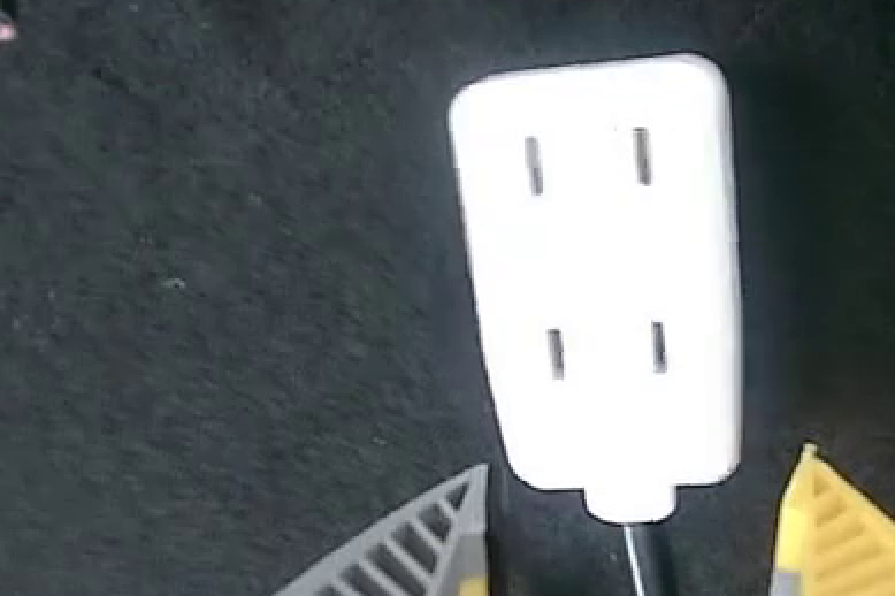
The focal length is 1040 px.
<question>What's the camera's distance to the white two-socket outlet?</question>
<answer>114 millimetres</answer>
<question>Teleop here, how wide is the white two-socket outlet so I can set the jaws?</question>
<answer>30 millimetres</answer>
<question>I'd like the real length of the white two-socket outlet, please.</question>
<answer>56 millimetres</answer>
